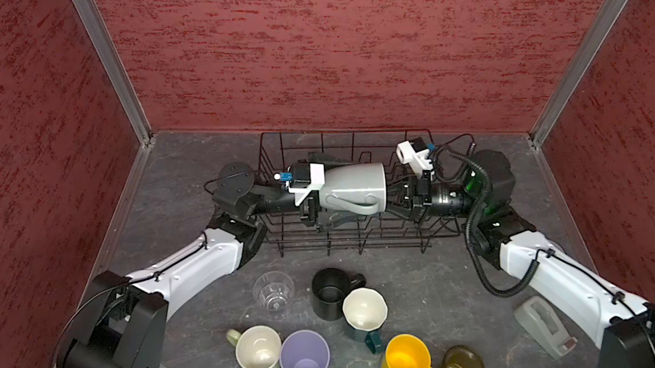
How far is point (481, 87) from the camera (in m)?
1.145
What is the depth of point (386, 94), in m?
1.161
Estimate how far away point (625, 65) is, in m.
0.933
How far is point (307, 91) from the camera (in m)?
1.153
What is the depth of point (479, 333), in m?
0.872
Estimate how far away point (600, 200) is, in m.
1.005
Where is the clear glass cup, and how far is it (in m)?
(274, 292), 0.915 m
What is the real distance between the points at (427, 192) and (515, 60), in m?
0.632
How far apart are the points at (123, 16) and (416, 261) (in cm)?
91.1
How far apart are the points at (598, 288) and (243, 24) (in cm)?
87.6
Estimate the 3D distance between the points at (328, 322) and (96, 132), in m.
0.723
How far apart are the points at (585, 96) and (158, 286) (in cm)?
111.2
